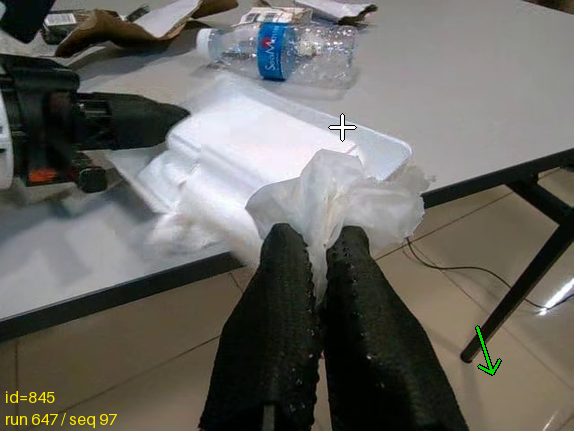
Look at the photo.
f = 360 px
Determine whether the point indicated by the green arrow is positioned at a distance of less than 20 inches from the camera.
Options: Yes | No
No
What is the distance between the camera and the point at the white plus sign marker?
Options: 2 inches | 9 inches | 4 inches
9 inches
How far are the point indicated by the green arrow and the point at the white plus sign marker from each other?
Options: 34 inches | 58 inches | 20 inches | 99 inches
34 inches
